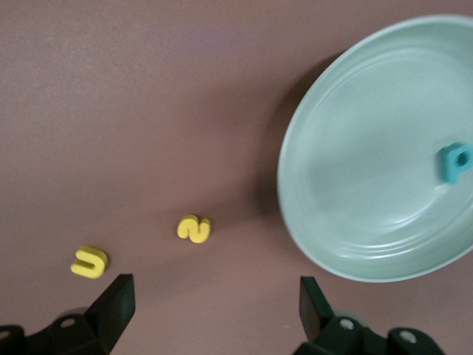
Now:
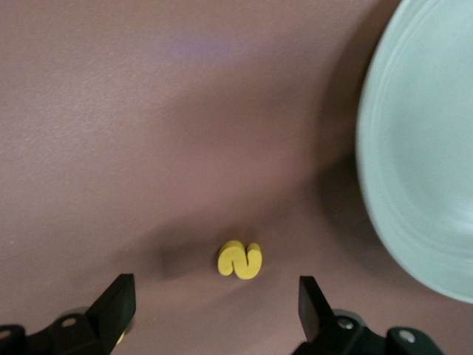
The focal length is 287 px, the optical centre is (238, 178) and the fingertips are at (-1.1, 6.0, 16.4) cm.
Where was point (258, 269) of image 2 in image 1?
[205, 236]
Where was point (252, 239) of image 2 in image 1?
[205, 215]
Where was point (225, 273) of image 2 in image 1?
[182, 236]
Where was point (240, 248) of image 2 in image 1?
[195, 221]
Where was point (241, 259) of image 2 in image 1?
[195, 228]
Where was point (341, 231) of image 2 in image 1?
[267, 219]
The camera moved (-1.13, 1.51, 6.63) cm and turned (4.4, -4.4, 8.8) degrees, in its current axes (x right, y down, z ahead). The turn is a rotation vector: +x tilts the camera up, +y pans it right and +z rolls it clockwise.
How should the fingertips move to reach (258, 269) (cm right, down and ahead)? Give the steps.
Same point in image 1: (205, 236)
Lens distortion: small
With the camera's turn undone = (205, 236) rotated by (-4.4, 4.4, -8.8) degrees = (238, 262)
Disparity in x = 238 − 258 = -20 px
Pixels from centre = 238 − 238 = 0 px
Depth = (focal length × move right − pixels from centre × move ahead) / disparity = (287 × (-1.13) − 0 × 6.63) / (-20) = (-324.31 − 0) / (-20) = -324.31 / (-20) = 16.2 cm
Right of the camera = (x − centre x) × depth / focal length = (258 − 238) × 16.2 / 287 = 1.1 cm
Down from the camera = (y − centre y) × depth / focal length = (269 − 178) × 16.2 / 287 = 5.1 cm
From the fingertips = (right, down, depth) − fingertips = (1.1, 5.1, 16.2) − (-1.1, 6.0, 16.4) = (2.2, -0.9, -0.2) cm
Between the fingers? maybe
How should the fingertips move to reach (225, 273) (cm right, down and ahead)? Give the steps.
Same point in image 1: (182, 236)
Lens distortion: small, but the parallax is too slight for a reliable depth
Estimated depth ≈ 16.4 cm
Right of the camera = (x − centre x) × depth / focal length = (225 − 238) × 16.4 / 287 = -0.7 cm
Down from the camera = (y − centre y) × depth / focal length = (273 − 178) × 16.4 / 287 = 5.4 cm
From the fingertips = (right, down, depth) − fingertips = (-0.7, 5.4, 16.4) − (-1.1, 6.0, 16.4) = (0.4, -0.6, 0.0) cm
Between the fingers? yes
